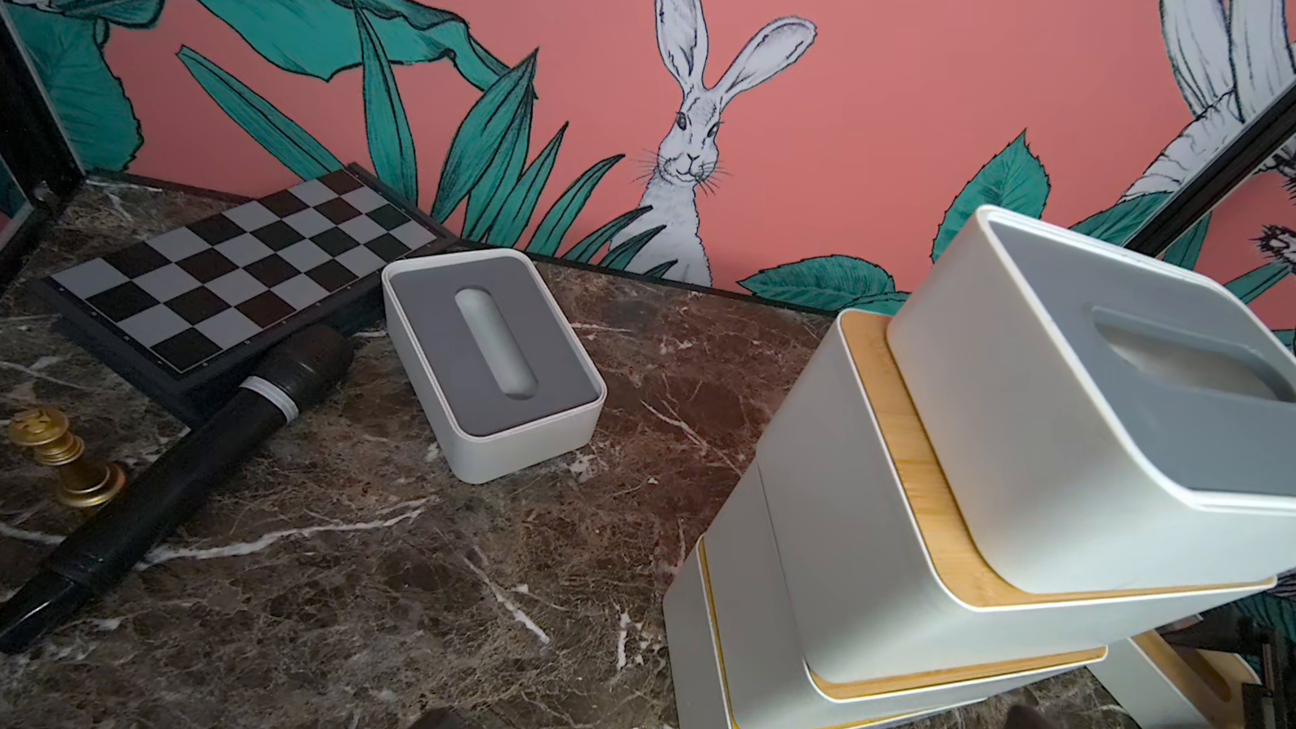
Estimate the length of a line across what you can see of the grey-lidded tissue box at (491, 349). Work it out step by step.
True span: about 19.2 cm
Edge pixels: (449, 254), (542, 460)
Span in pixels = sqrt((542 - 449)^2 + (460 - 254)^2) = 226 px
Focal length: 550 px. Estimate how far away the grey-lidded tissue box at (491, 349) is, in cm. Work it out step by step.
Depth = focal length * true span / span in pixels = 550 * 19.2 / 226 = 46.7 cm
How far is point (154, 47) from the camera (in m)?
0.437
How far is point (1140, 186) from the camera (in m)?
0.726
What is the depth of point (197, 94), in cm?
46.5
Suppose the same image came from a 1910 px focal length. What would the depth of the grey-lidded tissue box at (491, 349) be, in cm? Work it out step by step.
Depth = focal length * true span / span in pixels = 1910 * 19.2 / 226 = 162.3 cm
